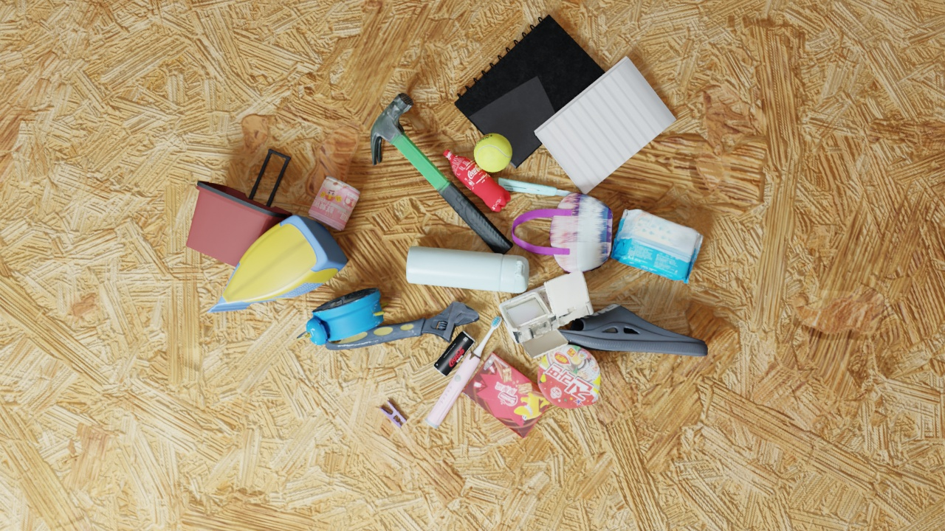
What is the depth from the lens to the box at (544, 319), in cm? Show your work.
Edge pixels: (508, 332), (589, 295)
Real size across the view ≈ 14.3 cm
Size in the image = √((589 − 508)² + (332 − 295)²) = 89 px
Focal length ≈ 680 px
Distance from the camera = focal length × real size ÷ size in the image = 680 × 14.3 ÷ 89 = 109.3 cm
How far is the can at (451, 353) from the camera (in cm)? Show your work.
Edge pixels: (469, 335), (439, 371)
Real size across the view ≈ 8.2 cm
Size in the image = √((469 − 439)² + (371 − 335)²) = 47 px
Distance from the camera = focal length × real size ÷ size in the image = 680 × 8.2 ÷ 47 = 118.6 cm
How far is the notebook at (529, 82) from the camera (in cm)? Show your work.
Edge pixels: (481, 133), (576, 41)
Real size across the view ≈ 23.4 cm
Size in the image = √((576 − 481)² + (133 − 41)²) = 132 px
Distance from the camera = focal length × real size ÷ size in the image = 680 × 23.4 ÷ 132 = 120.5 cm
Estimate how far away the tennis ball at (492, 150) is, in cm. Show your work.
Edge pixels: (492, 132), (492, 173)
Real size across the view ≈ 6.9 cm
Size in the image = 173 − 132 = 41 px
Distance from the camera = focal length × real size ÷ size in the image = 680 × 6.9 ÷ 41 = 114.4 cm
